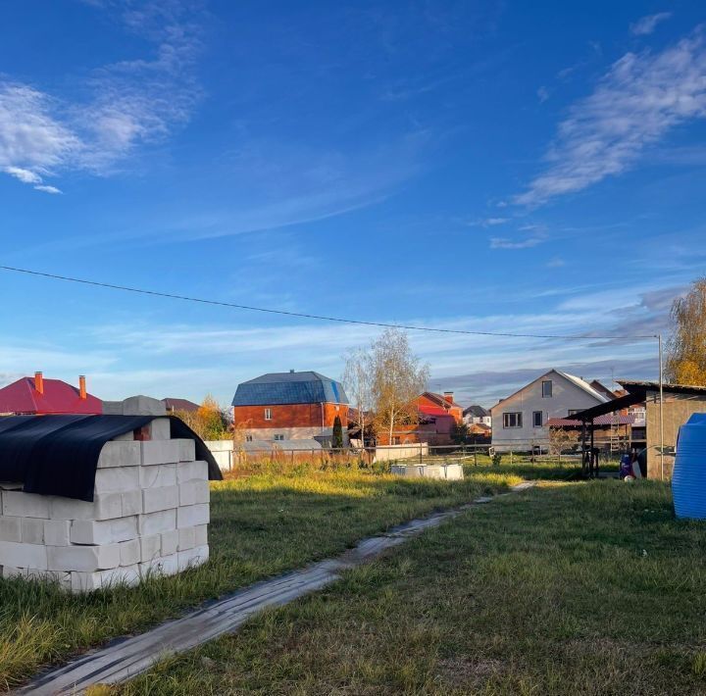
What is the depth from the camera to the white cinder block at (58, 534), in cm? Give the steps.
Opposite edges: (44, 532), (70, 532)
True size across the view ≈ 24.0 cm
Size in the image = 70 − 44 = 26 px
Focal length ≈ 660 px
Distance from the camera = focal length × true size / size in the image = 660 × 24.0 / 26 = 609.2 cm
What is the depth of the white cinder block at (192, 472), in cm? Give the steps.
Opposite edges: (176, 472), (207, 472)
True size across the view ≈ 34.0 cm
Size in the image = 207 − 176 = 31 px
Distance from the camera = focal length × true size / size in the image = 660 × 34.0 / 31 = 723.9 cm
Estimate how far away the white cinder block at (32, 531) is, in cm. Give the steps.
Opposite edges: (31, 517), (31, 543)
True size across the view ≈ 24.1 cm
Size in the image = 543 − 517 = 26 px
Distance from the camera = focal length × true size / size in the image = 660 × 24.1 / 26 = 611.8 cm
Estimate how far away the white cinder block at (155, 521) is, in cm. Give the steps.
Opposite edges: (138, 526), (176, 519)
True size across the view ≈ 38.4 cm
Size in the image = √((176 − 138)² + (526 − 519)²) = 39 px
Distance from the camera = focal length × true size / size in the image = 660 × 38.4 / 39 = 649.8 cm
